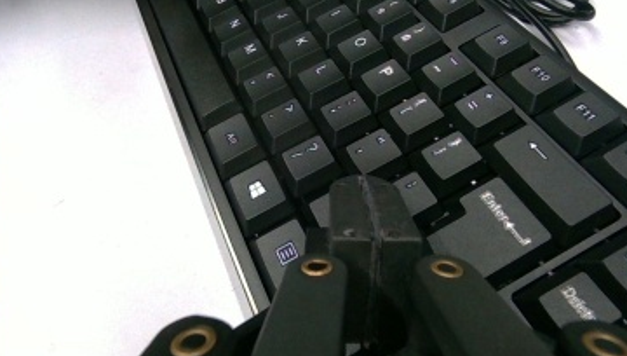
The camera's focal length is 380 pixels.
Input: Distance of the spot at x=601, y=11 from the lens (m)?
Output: 0.157 meters
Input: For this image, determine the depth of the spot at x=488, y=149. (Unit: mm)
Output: 114 millimeters
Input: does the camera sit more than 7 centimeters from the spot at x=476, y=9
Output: yes
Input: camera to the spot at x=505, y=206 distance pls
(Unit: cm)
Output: 10.4 centimeters
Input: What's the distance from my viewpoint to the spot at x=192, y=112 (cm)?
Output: 15.1 centimeters
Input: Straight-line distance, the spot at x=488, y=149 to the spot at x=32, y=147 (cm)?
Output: 19.3 centimeters
